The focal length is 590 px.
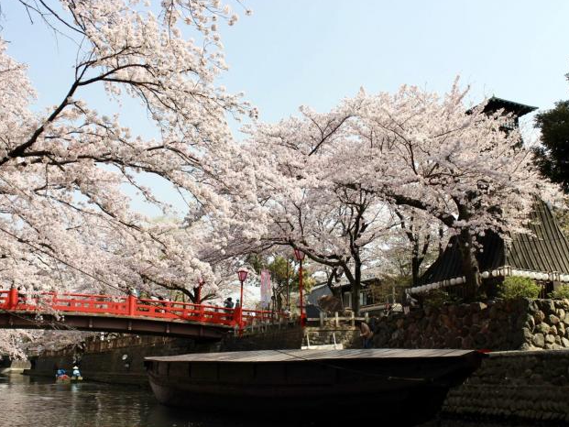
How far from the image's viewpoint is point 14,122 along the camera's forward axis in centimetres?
1032

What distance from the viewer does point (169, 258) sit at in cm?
1019

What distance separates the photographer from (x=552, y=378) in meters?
15.3

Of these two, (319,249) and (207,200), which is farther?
(319,249)

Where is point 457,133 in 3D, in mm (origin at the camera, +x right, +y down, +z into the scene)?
(6937, -3209, 23572)

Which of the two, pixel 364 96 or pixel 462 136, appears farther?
pixel 364 96

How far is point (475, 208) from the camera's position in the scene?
23795 mm

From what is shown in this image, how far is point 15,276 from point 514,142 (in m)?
20.6

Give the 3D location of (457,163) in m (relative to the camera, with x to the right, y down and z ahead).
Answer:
(6.36, -1.83, 21.59)

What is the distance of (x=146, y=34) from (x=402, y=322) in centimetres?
1766

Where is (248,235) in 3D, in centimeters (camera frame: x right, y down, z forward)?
(-86, 52, 1437)

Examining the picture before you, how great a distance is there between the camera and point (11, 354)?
1822 inches

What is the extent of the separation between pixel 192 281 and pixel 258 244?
15.5m

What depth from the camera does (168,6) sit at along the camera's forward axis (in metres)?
6.58

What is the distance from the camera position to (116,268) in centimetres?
1929

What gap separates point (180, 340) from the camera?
136ft

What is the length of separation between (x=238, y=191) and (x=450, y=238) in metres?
18.0

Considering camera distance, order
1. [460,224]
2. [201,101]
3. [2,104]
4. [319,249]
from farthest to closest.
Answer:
1. [319,249]
2. [460,224]
3. [2,104]
4. [201,101]

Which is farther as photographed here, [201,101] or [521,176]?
[521,176]

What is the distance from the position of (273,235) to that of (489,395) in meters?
12.7

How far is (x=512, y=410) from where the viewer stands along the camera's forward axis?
1605 centimetres

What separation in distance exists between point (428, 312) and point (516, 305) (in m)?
4.08

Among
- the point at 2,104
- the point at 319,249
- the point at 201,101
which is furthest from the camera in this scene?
the point at 319,249
